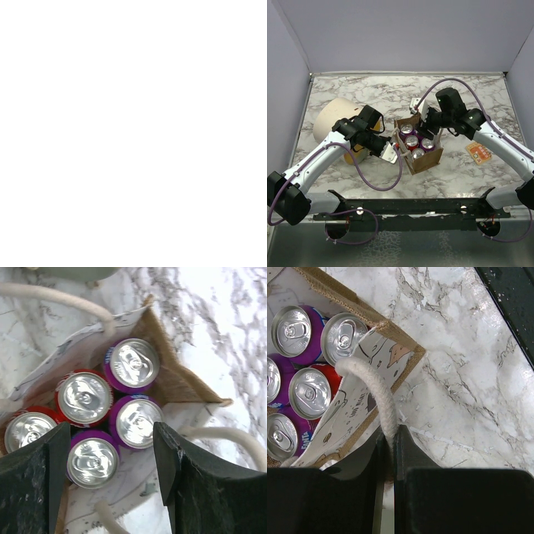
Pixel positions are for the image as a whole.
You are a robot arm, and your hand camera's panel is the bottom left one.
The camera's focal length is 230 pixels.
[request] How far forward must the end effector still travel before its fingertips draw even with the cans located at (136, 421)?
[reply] around 2.2 in
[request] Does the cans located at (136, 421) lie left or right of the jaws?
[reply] right
